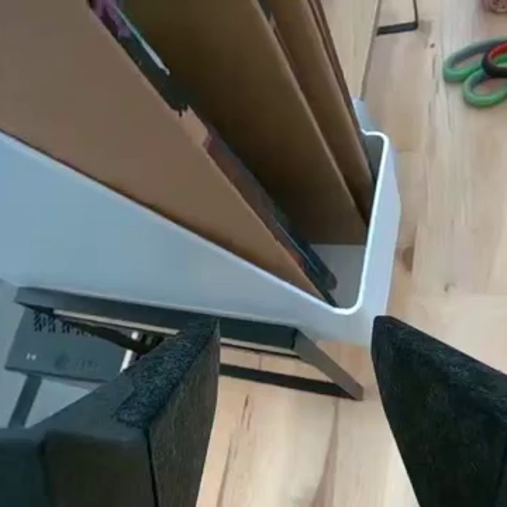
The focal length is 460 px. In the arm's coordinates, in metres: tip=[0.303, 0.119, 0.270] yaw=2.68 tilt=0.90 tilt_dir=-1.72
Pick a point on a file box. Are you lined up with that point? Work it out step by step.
File box: pixel (88, 210)
Spot straight below the gripper: (412, 448)
Offset right in the picture ≈ -0.070 m
Offset up in the picture ≈ 0.051 m
Picture right, in the arm's axes = (cos(yaw), sin(yaw)) = (cos(2.68), sin(2.68)) = (-0.895, 0.445)
Picture up, in the arm's axes = (-sin(yaw), cos(yaw)) = (-0.445, -0.895)
Move = offset right · picture right + offset up · picture up = -0.070 · (-0.895, 0.445) + 0.051 · (-0.445, -0.895) = (0.040, -0.077) m
Target = tip + move = (0.303, 0.119) + (0.040, -0.077) = (0.343, 0.042) m
Length of the move = √(0.040² + (-0.077)²) = 0.087 m
Lined up (within 0.02 m)? 0.087 ≥ 0.02, so no
